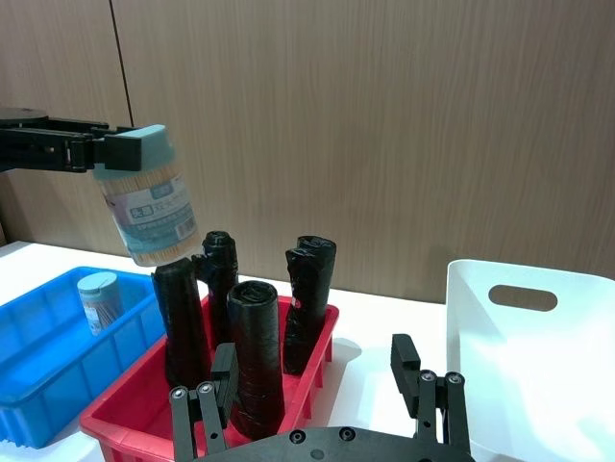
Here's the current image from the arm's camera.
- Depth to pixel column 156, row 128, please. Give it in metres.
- 0.23 m
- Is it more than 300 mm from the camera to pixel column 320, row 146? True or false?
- true
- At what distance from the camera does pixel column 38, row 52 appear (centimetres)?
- 68 cm
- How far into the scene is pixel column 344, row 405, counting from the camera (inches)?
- 17 in
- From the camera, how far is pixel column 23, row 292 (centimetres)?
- 67 cm
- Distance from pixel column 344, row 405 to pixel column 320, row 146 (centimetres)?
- 36 cm
